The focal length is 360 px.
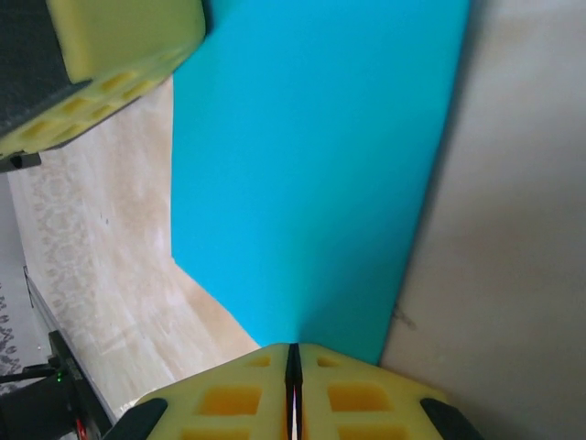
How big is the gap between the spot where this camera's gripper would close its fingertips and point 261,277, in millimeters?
24

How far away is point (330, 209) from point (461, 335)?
35 millimetres

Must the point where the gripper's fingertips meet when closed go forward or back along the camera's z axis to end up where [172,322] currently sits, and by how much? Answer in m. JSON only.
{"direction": "forward", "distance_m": 0.068}

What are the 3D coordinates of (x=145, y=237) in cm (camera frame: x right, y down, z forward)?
(-6.8, 0.6, 16.5)

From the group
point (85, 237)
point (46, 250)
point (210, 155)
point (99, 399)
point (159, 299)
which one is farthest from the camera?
point (46, 250)

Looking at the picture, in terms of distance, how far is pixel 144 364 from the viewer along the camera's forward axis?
0.205 meters

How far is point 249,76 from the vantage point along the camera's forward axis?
8.8cm

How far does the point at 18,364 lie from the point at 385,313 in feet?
2.543

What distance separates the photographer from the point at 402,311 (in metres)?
0.072

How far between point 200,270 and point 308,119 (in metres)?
0.074

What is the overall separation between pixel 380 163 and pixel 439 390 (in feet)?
0.148

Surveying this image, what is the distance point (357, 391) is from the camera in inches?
2.77

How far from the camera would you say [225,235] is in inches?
4.37

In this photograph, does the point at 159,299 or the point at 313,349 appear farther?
the point at 159,299

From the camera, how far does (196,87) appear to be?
106 millimetres

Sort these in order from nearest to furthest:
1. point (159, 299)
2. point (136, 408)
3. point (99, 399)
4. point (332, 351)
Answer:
point (136, 408)
point (332, 351)
point (159, 299)
point (99, 399)

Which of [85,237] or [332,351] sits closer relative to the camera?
[332,351]

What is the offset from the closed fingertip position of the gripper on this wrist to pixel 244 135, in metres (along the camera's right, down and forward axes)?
(-0.013, -0.059, 0.001)

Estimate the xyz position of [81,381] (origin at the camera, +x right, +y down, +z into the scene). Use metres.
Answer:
(-0.214, 0.159, 0.360)

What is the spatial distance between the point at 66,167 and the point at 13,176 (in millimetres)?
307

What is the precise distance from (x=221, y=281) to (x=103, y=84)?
2.62 inches

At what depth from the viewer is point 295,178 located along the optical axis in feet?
0.276

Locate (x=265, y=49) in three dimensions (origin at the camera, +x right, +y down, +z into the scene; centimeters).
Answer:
(-0.6, -4.0, 8.2)

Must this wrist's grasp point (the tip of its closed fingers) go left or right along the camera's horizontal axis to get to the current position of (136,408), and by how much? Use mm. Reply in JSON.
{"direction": "left", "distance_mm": 27}

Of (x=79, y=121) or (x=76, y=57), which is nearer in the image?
(x=76, y=57)

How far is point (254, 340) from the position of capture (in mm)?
112

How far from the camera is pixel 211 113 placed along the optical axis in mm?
103
